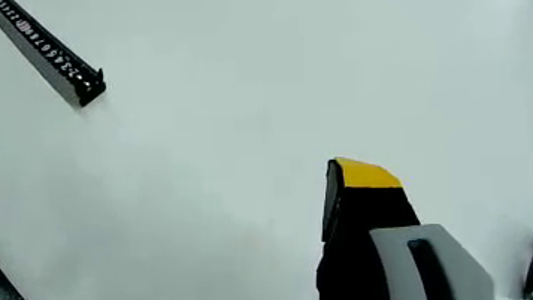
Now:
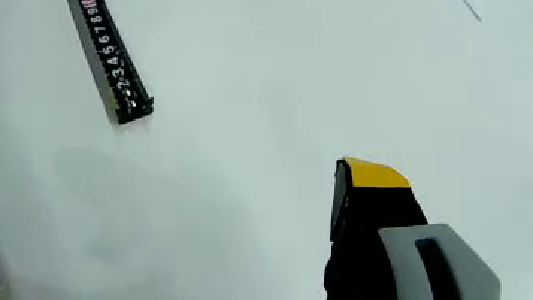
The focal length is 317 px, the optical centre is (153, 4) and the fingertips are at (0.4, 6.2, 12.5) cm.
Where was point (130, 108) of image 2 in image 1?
[86, 88]
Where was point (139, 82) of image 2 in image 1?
[86, 66]
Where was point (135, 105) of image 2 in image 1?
[89, 84]
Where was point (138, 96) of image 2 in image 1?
[89, 76]
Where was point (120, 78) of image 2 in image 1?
[69, 69]
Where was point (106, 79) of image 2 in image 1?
[59, 74]
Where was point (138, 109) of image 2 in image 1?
[93, 87]
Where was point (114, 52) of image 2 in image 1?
[57, 54]
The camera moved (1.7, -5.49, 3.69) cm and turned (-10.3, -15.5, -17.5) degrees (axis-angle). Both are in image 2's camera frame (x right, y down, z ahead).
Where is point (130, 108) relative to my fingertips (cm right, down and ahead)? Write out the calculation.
Match in image 1: (86, 88)
Lens distortion: small
Corrected for the turn = (86, 88) rotated by (10.3, 15.5, 17.5) degrees = (160, 18)
Disparity in y = 18 - 108 = -90 px
Pixels from centre = 18 - 4 = 14 px
Depth = (focal length * move down - pixels from centre * move ahead) / disparity = (317 * (-5.49) - 14 * 3.69) / (-90) = (-1740.33 - 51.66) / (-90) = -1791.99 / (-90) = 19.9 cm
Right of the camera: about -1.5 cm
Down from the camera: about 6.8 cm
Offset = (right, down, depth) - fingertips = (-1.5, 6.8, 19.9) - (0.4, 6.2, 12.5) = (-1.9, 0.6, 7.4) cm
Between the fingers? no
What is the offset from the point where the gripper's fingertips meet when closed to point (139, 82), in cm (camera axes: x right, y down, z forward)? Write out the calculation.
Match in image 1: (86, 66)
Lens distortion: small
Corrected for the turn = (86, 66) rotated by (10.3, 15.5, 17.5) degrees = (166, -1)
Disparity in y = -1 - 82 = -83 px
Pixels from centre = -1 - 4 = -5 px
Depth = (focal length * move down - pixels from centre * move ahead) / disparity = (317 * (-5.49) - (-5) * 3.69) / (-83) = (-1740.33 - (-18.45)) / (-83) = -1721.88 / (-83) = 20.7 cm
Right of the camera = (x - centre x) * depth / focal length = (139 - 153) * 20.7 / 317 = -0.9 cm
Down from the camera = (y - centre y) * depth / focal length = (82 - 4) * 20.7 / 317 = 5.1 cm
Offset = (right, down, depth) - fingertips = (-0.9, 5.1, 20.7) - (0.4, 6.2, 12.5) = (-1.3, -1.1, 8.2) cm
Between the fingers? no
